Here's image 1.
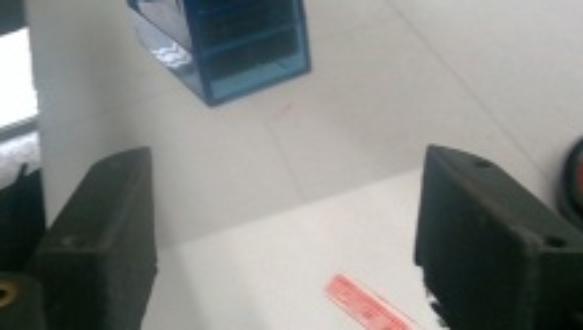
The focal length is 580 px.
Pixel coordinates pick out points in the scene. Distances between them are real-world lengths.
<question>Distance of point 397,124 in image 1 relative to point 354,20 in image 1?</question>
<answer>7.8 cm</answer>
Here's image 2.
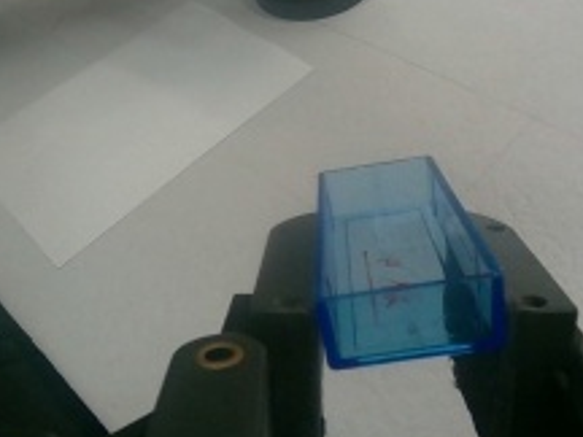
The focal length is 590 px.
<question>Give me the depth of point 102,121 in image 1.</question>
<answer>28.2 cm</answer>
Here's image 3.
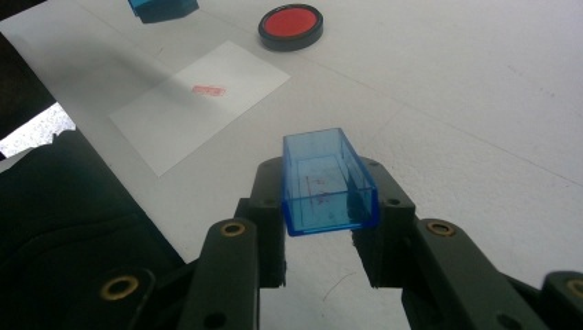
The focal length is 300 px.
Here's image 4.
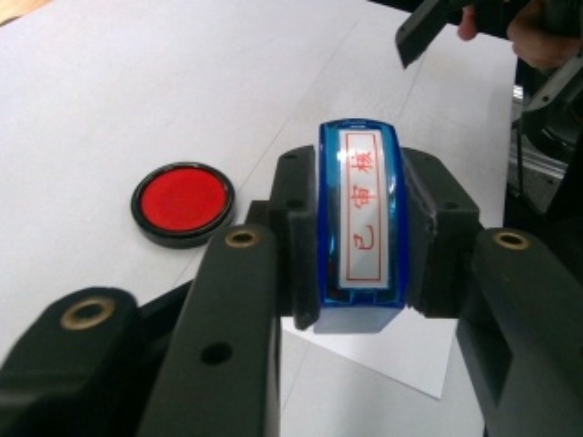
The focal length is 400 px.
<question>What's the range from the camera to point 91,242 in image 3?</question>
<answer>21.4 cm</answer>
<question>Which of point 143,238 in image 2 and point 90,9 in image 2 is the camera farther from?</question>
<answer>point 90,9 in image 2</answer>
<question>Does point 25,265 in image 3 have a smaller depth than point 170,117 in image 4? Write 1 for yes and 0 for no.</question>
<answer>1</answer>
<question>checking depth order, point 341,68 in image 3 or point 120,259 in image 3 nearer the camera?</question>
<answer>point 120,259 in image 3</answer>
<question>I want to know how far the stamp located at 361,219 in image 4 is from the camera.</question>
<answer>9.9 cm</answer>
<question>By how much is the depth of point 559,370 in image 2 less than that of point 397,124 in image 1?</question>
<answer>19.1 cm</answer>
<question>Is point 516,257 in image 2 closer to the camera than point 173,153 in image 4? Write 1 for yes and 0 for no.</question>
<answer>1</answer>
